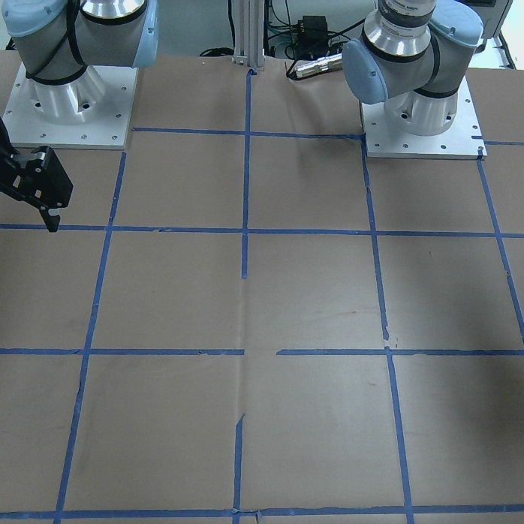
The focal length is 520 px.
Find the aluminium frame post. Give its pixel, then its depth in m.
(249, 15), 1.090 m
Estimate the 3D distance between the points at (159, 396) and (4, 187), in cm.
42.0
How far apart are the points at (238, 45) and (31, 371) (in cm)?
79.4
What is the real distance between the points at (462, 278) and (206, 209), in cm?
49.0
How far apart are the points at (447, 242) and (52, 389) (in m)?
0.72
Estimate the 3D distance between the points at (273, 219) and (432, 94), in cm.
40.1
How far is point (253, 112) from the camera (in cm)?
112.1
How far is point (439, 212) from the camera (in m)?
1.02
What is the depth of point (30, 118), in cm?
106.4
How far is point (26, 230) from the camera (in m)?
0.95
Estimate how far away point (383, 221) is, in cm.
99.5
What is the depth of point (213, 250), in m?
0.95
